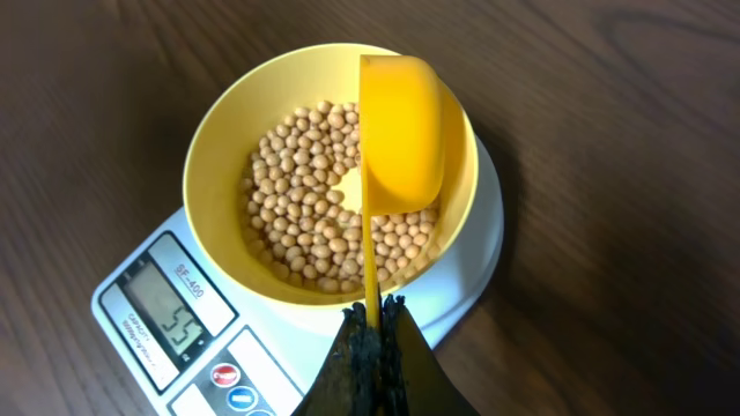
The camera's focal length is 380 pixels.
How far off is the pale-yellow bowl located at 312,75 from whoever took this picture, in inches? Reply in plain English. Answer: From the viewpoint of this photo, the pale-yellow bowl located at 312,75 is 7.0 inches away.
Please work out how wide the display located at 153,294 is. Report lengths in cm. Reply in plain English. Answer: The physical width of the display located at 153,294 comes out to 1.8 centimeters.
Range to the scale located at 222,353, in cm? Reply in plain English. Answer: In this image, the depth of the scale located at 222,353 is roughly 18.7 centimeters.
